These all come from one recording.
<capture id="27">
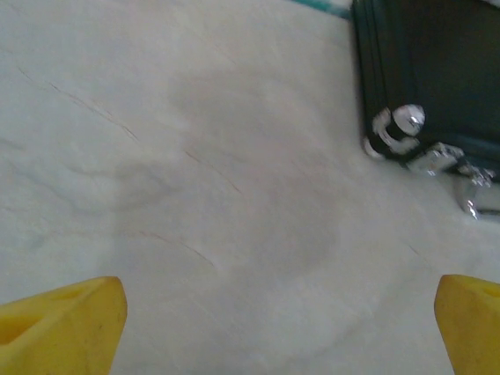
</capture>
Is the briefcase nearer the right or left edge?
right
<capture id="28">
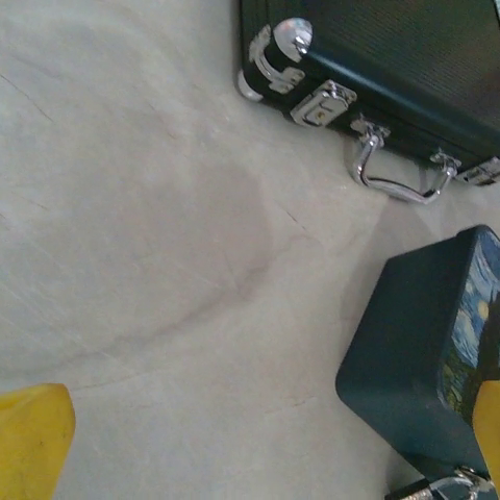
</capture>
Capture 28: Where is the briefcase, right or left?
right
